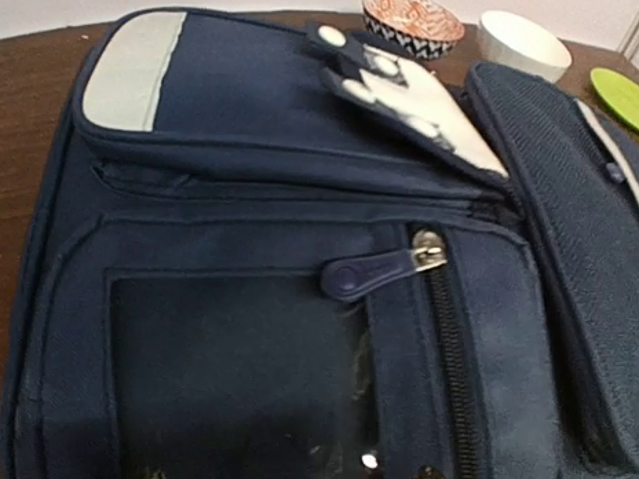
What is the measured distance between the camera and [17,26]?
1.515 ft

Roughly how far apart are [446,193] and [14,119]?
15.59 inches

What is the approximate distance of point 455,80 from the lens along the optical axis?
0.498 m

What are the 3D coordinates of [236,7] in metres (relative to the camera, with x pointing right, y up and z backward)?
(-0.103, 0.301, -0.542)

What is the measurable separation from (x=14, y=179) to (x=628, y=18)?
99.7cm

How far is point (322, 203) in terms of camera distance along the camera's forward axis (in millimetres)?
162

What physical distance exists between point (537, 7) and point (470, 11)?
0.133 m

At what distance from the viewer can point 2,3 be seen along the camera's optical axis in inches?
16.84

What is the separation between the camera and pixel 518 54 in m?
0.443

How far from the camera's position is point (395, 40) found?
17.62 inches

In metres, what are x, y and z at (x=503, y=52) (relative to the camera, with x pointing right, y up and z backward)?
(0.202, 0.202, -0.453)

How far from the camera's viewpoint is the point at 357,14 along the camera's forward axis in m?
0.558

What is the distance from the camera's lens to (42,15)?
0.463 metres

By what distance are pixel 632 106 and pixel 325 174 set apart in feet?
2.122

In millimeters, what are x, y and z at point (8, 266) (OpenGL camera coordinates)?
(-217, -18, -274)

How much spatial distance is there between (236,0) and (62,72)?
0.243 meters

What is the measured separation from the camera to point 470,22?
2.122 feet
